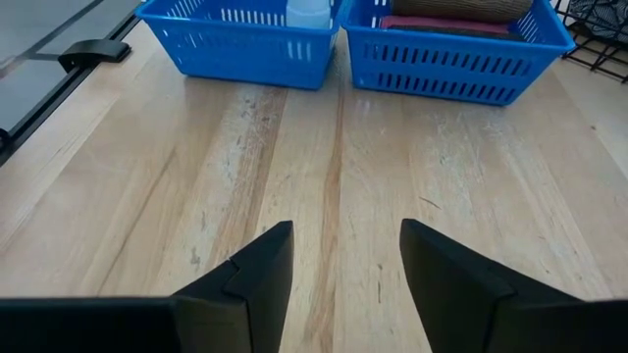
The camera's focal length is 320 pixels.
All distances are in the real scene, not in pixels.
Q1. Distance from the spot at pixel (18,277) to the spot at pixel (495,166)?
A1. About 289 mm

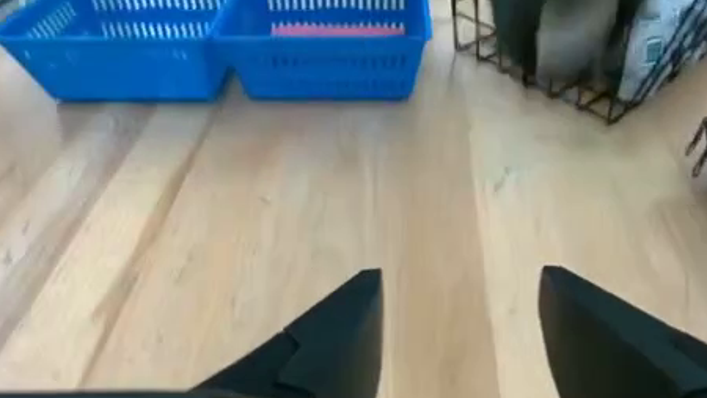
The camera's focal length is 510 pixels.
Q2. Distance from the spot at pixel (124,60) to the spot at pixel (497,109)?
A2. About 272 mm

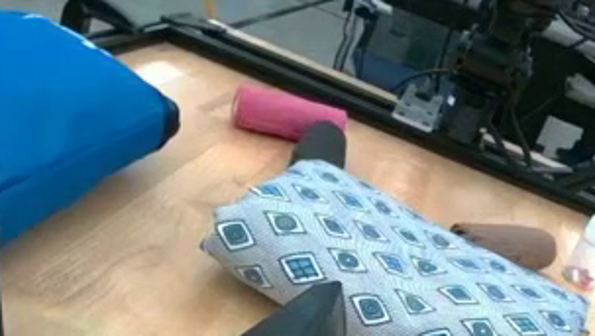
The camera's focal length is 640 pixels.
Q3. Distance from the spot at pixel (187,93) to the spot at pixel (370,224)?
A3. About 327 mm

